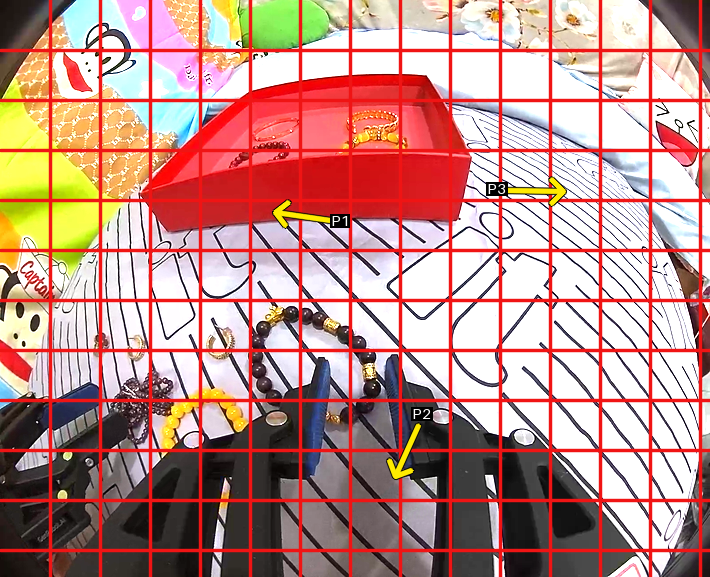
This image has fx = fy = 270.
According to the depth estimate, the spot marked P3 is 185mm from the camera.
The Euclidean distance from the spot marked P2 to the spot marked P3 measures 262mm.
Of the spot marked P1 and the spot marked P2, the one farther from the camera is the spot marked P1.
